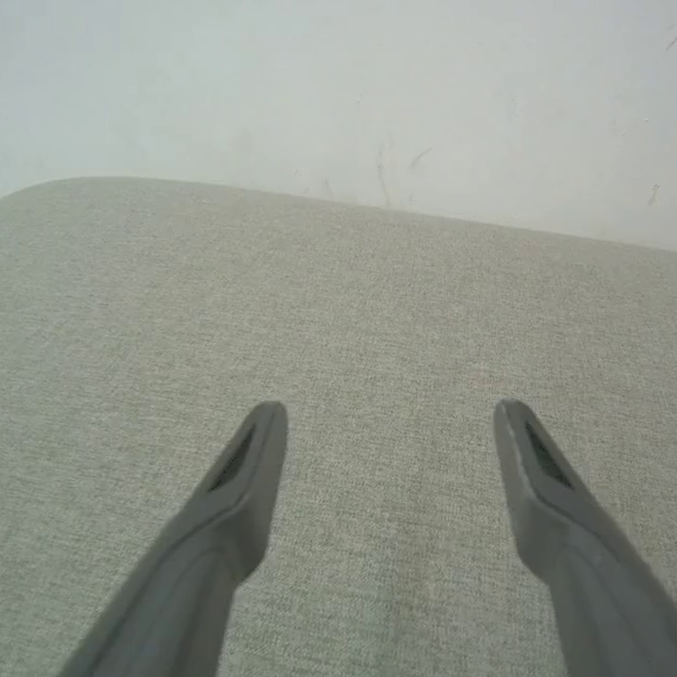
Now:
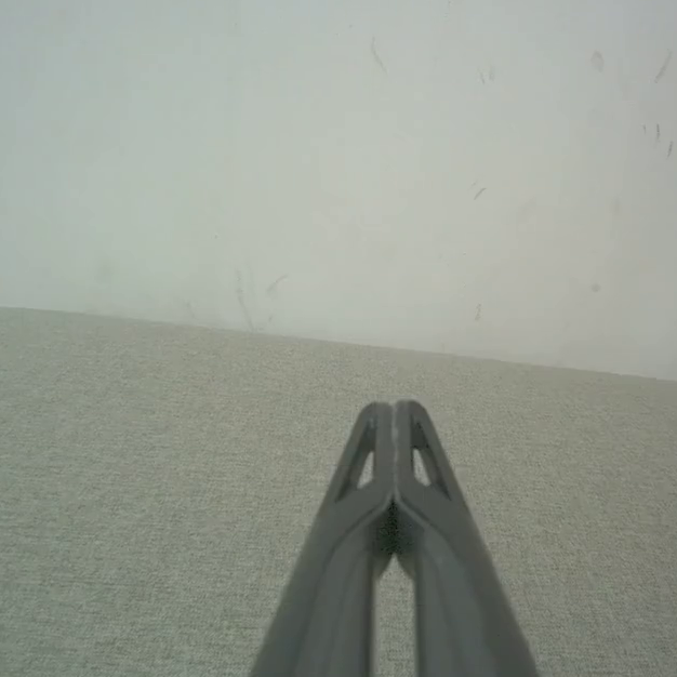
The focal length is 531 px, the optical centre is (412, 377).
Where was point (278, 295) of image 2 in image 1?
[421, 173]
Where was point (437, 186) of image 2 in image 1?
[620, 33]
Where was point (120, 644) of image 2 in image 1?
[276, 524]
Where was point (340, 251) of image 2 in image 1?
[493, 119]
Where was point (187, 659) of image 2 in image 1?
[347, 550]
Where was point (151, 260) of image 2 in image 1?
[291, 132]
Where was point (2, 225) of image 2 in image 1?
[146, 95]
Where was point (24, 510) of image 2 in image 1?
[177, 376]
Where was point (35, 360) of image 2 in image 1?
[182, 228]
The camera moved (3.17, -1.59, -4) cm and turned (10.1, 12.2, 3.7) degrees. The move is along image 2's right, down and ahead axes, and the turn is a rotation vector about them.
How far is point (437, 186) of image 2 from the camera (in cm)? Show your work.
Match in image 1: (620, 33)
Lens distortion: too large to triangulate
Estimated depth ≈ 54.6 cm
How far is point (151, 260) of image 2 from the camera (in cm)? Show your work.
Match in image 1: (291, 132)
Lens distortion: small
Corrected for the turn = (291, 132) rotated by (-10.1, -12.2, -3.7) degrees = (163, 236)
Disparity in y = 236 - 260 = -24 px
Pixels from centre = 236 - 377 = -141 px
Depth = (focal length × move down - pixels from centre × move ahead) / disparity = (531 × (-1.59) - (-141) × (-4)) / (-24) = (-844.29 - 564) / (-24) = -1408.29 / (-24) = 58.7 cm
